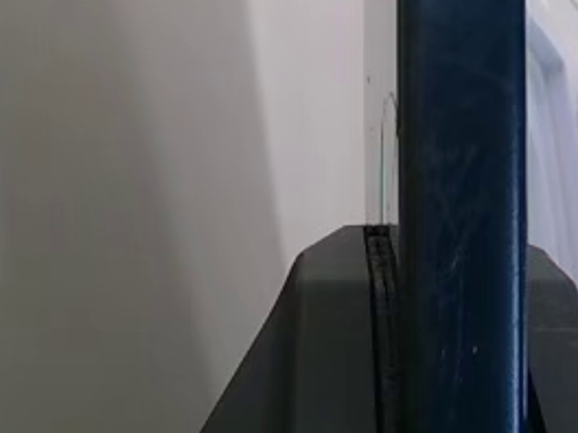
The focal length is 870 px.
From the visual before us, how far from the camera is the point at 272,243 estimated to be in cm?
15.2

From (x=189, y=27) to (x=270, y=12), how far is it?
0.028m

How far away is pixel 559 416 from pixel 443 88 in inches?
1.05

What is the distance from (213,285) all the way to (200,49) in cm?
4.0

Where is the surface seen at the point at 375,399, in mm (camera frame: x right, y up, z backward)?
(7, -14, -68)

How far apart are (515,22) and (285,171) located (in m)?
0.100

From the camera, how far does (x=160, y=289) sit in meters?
0.125

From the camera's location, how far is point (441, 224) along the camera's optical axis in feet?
0.199

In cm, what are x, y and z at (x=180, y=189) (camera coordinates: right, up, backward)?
(-1.6, 0.4, -13.4)

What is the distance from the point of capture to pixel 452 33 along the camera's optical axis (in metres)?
0.062

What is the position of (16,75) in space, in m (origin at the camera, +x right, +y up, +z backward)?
(-0.035, 0.018, -0.111)

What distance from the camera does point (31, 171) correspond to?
0.110m

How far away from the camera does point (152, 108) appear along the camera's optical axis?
13.2 cm

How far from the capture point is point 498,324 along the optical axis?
0.060 metres

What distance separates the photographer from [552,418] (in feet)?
0.215

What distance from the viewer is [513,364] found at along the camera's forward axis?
6.0 centimetres
